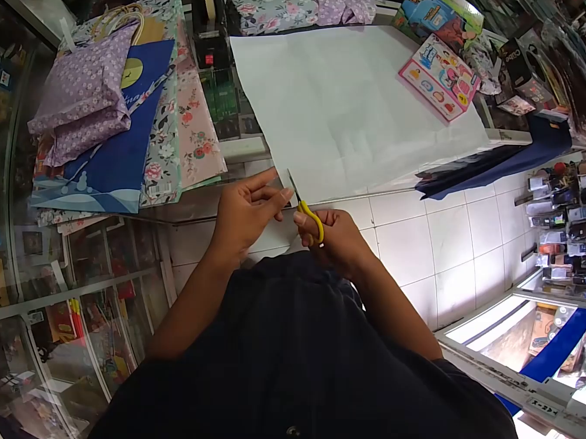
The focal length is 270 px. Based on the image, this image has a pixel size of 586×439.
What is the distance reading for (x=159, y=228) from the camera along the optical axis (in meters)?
1.209

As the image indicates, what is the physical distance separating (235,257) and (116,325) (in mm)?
758

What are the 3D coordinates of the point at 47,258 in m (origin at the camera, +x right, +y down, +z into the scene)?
(-0.699, 0.117, 0.515)

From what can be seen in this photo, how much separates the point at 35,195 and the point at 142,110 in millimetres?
266

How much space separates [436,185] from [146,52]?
1272mm

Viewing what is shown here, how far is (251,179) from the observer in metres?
0.369

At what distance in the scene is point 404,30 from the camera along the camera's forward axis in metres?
0.444

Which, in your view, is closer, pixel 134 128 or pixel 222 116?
pixel 134 128

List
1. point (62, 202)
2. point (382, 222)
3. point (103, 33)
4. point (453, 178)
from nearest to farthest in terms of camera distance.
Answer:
1. point (62, 202)
2. point (103, 33)
3. point (453, 178)
4. point (382, 222)

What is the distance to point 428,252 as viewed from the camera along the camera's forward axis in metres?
1.572

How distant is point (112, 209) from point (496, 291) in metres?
2.365

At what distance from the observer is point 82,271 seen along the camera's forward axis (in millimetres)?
704

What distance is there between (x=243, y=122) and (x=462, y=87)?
1.596ft

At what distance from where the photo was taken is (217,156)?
0.373 m

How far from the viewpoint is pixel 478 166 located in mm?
800

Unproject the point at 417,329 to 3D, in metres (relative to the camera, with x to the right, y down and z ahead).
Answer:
(0.198, 0.170, 0.359)

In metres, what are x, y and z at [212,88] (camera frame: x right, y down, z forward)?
(-0.198, -0.337, 0.598)

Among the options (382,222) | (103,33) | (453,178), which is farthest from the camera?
(382,222)

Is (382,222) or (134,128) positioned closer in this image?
(134,128)

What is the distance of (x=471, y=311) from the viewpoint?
158.8 centimetres

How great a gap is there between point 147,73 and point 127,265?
34.68 inches

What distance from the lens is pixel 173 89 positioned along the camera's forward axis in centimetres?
37.3

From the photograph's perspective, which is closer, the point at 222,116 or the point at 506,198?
the point at 222,116
